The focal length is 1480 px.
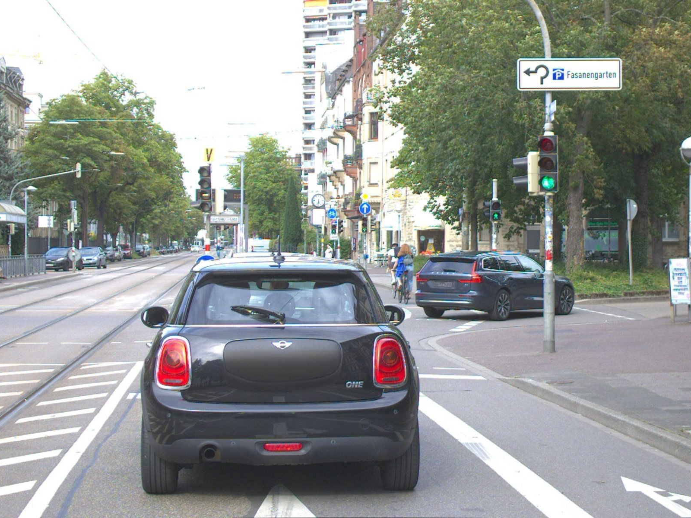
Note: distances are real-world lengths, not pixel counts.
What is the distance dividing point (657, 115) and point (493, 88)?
4808 mm

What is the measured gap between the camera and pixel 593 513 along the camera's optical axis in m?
8.63

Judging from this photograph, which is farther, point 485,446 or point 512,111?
point 512,111

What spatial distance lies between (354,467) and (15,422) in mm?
5898

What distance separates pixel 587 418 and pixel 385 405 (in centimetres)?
587

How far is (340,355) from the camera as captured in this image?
27.5 feet

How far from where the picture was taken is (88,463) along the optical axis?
10.4 metres

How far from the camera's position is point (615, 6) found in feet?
139

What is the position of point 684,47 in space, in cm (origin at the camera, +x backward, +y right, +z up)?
(-4115, 944, 584)

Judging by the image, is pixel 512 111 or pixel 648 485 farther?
pixel 512 111

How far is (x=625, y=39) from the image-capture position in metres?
42.2

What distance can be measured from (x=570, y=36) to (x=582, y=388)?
90.7 feet

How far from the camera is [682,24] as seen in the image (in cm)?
4482

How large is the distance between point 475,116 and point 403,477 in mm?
33366

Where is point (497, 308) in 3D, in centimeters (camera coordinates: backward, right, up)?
(-3060, 314, -102)

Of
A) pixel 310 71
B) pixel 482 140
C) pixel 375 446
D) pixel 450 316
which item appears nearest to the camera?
pixel 375 446

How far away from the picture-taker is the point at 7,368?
18653mm

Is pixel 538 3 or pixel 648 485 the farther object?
pixel 538 3

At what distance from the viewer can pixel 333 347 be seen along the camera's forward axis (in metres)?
8.37

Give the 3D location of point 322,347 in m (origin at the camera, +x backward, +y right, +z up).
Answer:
(-8.36, -0.13, -0.50)

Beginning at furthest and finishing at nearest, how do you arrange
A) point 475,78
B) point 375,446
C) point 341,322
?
point 475,78
point 341,322
point 375,446

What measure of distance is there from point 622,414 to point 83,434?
15.5 ft

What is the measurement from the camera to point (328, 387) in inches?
334
